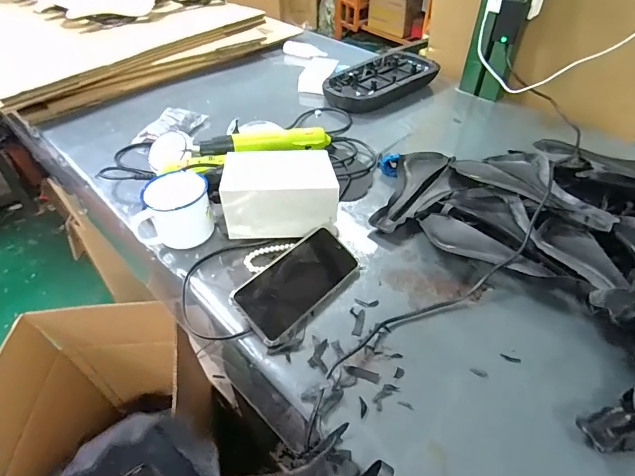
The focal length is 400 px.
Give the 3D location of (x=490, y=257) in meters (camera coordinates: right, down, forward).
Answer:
(0.223, 0.026, 0.510)

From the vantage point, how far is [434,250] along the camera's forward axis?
1.845ft

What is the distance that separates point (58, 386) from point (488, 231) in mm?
995

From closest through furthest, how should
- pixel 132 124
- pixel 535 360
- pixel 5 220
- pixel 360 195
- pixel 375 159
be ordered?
pixel 535 360, pixel 360 195, pixel 375 159, pixel 132 124, pixel 5 220

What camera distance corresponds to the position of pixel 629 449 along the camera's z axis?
1.221 feet

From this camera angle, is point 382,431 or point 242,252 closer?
point 382,431

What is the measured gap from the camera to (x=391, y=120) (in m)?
0.85

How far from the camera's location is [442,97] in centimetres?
96.4

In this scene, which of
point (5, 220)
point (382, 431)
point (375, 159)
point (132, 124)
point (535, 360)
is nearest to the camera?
point (382, 431)

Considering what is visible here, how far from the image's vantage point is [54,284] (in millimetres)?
1605

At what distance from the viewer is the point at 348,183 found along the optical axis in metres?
0.67

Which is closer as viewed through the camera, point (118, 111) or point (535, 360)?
point (535, 360)

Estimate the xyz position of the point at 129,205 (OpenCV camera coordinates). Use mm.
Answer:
(-304, -52, 640)

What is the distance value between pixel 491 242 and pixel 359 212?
0.20 meters

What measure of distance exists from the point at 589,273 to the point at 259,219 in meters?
0.42

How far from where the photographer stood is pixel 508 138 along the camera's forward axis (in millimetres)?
907

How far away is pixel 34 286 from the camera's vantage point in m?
1.56

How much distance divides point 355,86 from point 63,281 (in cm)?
144.4

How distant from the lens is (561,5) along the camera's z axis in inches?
29.69

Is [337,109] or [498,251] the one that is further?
[337,109]

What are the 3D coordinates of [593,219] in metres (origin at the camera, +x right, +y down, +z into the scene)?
(0.363, -0.024, 0.520)

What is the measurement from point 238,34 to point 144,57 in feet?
0.89

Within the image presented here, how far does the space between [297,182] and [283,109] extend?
0.40 m
